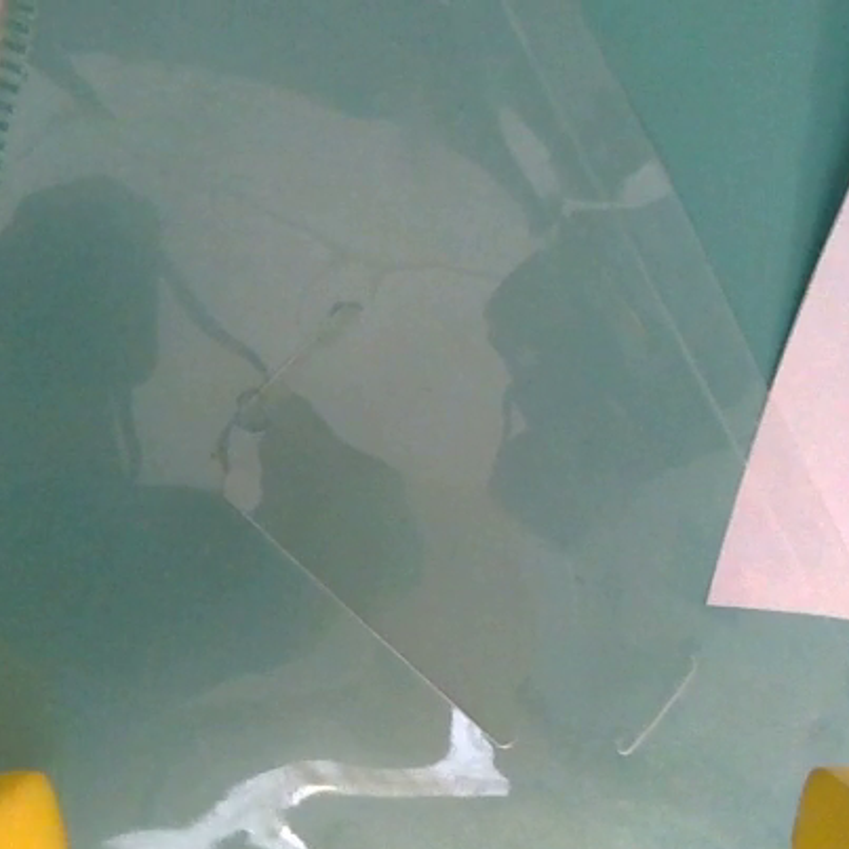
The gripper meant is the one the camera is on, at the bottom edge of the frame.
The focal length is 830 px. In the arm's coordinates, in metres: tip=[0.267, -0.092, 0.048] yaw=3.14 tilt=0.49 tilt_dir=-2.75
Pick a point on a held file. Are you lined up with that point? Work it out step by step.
Held file: pixel (350, 569)
Going straight down, the gripper lands at: (325, 686)
Offset right in the image ≈ 0.005 m
Offset up in the image ≈ 0.018 m
Image right, in the arm's axes = (cos(yaw), sin(yaw)) = (cos(3.14), sin(3.14)) = (-1.000, 0.002)
Image up, in the arm's axes = (-sin(yaw), cos(yaw)) = (-0.002, -1.000)
Move = offset right × image right + offset up × image up = 0.005 × (-1.000, 0.002) + 0.018 × (-0.002, -1.000) = (-0.005, -0.018) m
Goal = tip + move = (0.267, -0.092) + (-0.005, -0.018) = (0.262, -0.110) m
Distance to move = √((-0.005)² + (-0.018)²) = 0.019 m
Lined up (within 0.02 m)? 0.019 < 0.02, so yes
